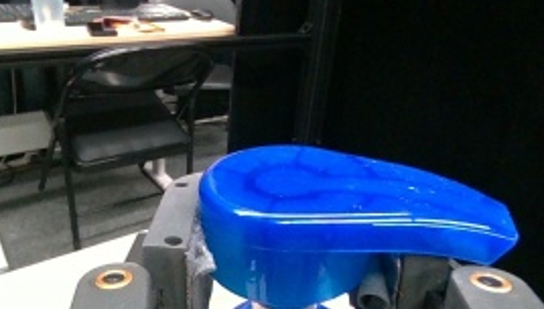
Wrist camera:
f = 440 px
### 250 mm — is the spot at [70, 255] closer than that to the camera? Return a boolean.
false

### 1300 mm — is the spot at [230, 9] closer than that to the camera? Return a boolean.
false

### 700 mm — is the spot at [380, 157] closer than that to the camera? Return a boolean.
false

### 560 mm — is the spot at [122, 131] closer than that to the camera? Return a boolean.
false

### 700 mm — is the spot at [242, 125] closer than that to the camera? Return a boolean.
false

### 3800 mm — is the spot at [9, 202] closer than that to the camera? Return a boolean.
true

